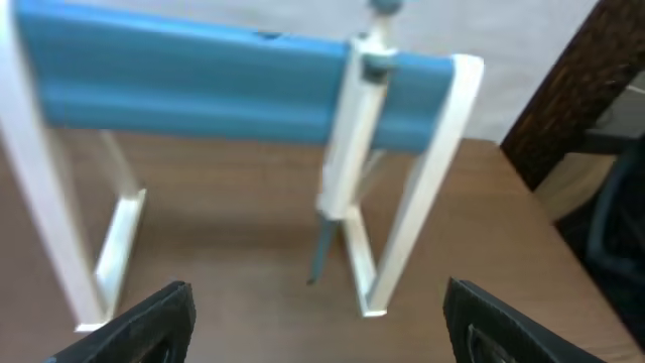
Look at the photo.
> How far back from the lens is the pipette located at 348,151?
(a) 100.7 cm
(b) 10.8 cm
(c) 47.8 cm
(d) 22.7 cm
d
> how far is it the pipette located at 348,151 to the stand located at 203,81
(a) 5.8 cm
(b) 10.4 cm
b
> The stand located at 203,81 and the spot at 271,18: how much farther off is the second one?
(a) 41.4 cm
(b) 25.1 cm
b
